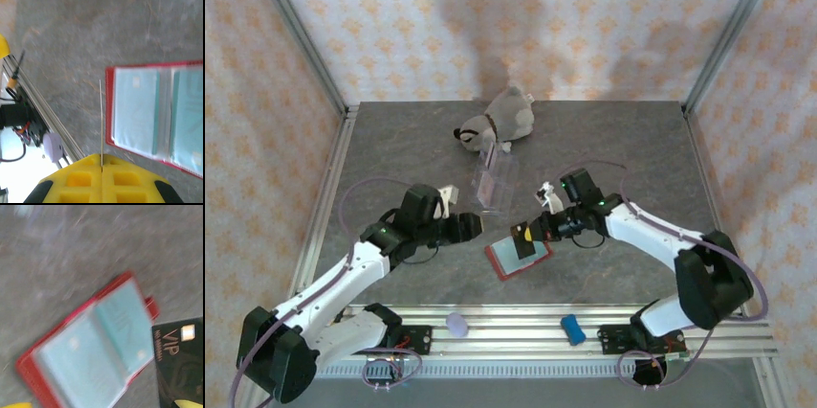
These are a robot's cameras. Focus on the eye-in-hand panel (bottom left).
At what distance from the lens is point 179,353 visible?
188mm

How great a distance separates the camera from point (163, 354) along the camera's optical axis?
0.616 feet

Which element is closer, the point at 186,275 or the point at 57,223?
the point at 57,223

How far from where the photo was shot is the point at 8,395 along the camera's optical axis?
203mm

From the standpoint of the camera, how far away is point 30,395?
21.4 centimetres

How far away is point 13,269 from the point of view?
0.704 feet

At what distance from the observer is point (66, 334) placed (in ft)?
0.734

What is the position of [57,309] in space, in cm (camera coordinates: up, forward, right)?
(-0.3, 23.7, -4.0)

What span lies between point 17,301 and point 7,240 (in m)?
0.050

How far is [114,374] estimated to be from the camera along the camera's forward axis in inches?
10.18

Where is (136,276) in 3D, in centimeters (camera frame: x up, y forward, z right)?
(3.5, 30.5, 4.1)

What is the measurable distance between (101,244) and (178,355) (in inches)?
5.67

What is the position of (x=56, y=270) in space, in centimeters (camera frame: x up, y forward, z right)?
(3.2, 23.9, -4.2)

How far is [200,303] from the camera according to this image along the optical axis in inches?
15.17

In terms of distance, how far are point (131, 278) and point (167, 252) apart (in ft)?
0.290

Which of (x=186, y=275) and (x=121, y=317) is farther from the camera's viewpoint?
(x=186, y=275)

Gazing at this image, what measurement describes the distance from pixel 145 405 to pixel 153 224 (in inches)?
8.69

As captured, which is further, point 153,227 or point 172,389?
point 153,227

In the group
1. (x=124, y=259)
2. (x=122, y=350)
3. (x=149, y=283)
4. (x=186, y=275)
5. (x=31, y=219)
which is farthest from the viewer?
(x=186, y=275)

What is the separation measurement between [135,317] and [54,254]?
106mm

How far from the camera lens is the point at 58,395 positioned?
0.219m

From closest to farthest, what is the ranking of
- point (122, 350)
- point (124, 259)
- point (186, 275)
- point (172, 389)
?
1. point (172, 389)
2. point (122, 350)
3. point (124, 259)
4. point (186, 275)

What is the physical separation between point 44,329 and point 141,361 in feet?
0.383
